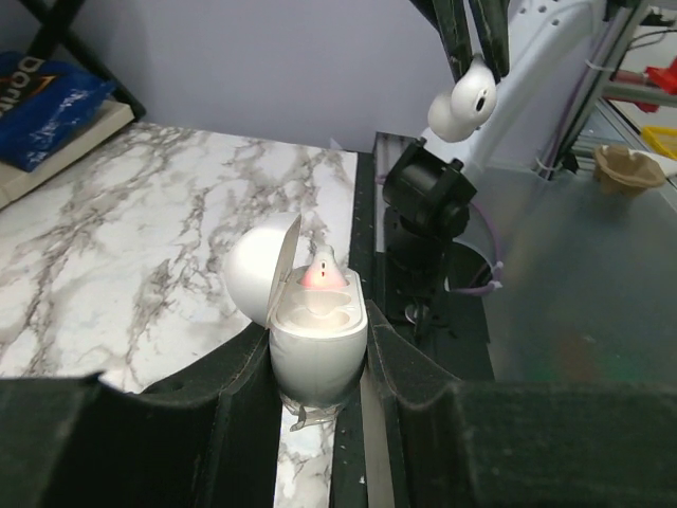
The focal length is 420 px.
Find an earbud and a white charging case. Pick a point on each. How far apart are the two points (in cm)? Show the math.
Earbud: at (459, 110), depth: about 11.0 cm
White charging case: at (318, 325), depth: about 9.6 cm
Difference in the image plane: about 6.6 cm
Depth difference = 11.0 - 9.6 = 1.4 cm
Distance = sqrt(difference in the image plane^2 + depth difference^2) = sqrt(6.6^2 + 1.4^2) = 6.7 cm
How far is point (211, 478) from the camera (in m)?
0.062
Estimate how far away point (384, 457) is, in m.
0.066
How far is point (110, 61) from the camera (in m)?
0.663
